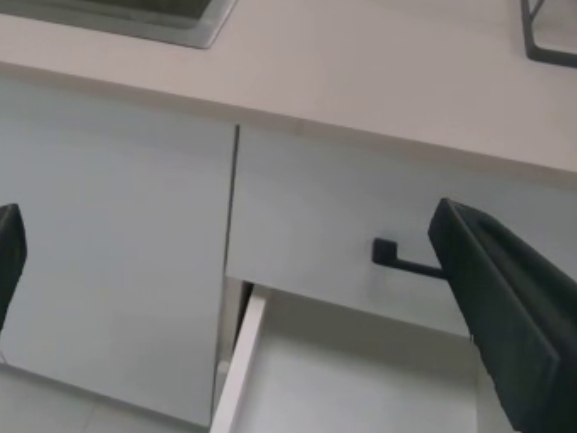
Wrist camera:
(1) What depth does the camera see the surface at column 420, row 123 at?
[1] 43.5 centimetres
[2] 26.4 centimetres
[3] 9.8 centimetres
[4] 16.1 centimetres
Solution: 1
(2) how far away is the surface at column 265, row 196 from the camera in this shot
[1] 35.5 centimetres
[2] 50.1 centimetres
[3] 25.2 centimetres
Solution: 2
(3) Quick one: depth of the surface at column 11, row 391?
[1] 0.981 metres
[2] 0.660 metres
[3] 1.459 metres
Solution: 1
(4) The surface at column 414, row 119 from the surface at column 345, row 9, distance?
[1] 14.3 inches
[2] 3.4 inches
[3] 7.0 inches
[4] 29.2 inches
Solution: 3
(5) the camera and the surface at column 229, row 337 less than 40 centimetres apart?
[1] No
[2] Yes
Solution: 1
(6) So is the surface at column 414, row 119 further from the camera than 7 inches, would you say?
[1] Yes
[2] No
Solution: 1
